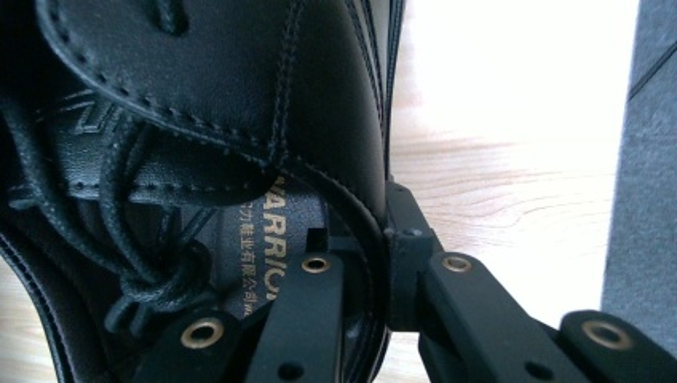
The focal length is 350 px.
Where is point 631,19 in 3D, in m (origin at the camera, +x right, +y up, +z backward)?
(0.152, 0.089, -0.179)

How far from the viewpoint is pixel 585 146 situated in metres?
0.199

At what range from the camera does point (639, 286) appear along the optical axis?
774 millimetres

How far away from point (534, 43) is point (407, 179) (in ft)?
0.353

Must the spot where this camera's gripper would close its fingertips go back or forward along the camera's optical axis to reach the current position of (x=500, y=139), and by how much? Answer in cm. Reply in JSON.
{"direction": "forward", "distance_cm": 10.1}

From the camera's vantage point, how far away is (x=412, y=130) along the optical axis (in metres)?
0.230

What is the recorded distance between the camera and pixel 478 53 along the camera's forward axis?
0.206 meters

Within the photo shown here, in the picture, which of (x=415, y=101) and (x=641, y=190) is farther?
(x=641, y=190)

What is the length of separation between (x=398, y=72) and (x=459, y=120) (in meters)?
0.050

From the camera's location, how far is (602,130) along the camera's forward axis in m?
0.194

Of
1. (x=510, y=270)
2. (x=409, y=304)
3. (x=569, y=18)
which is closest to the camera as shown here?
(x=409, y=304)

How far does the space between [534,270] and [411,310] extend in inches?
7.16

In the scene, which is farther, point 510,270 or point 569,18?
point 510,270

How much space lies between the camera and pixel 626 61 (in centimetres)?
18.4

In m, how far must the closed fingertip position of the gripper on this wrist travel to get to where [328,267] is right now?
0.040

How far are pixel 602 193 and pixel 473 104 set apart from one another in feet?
0.299

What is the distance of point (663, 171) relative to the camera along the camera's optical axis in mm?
717

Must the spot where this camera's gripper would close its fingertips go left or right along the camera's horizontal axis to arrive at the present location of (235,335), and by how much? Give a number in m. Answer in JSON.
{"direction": "left", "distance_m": 0.026}

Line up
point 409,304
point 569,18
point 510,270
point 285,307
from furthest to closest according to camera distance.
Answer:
point 510,270 → point 569,18 → point 409,304 → point 285,307

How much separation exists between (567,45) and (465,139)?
0.073 meters

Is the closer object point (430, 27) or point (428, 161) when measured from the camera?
point (430, 27)

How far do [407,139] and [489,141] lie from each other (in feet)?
0.166

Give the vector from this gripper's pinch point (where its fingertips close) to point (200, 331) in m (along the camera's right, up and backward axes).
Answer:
(-0.033, -0.018, 0.052)

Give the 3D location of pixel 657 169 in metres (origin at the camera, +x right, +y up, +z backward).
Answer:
(0.667, 0.044, -0.720)

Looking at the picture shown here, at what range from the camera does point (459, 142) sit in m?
0.223

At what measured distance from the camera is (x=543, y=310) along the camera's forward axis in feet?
0.757

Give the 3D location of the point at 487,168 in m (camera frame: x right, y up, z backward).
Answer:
(0.095, 0.014, -0.220)
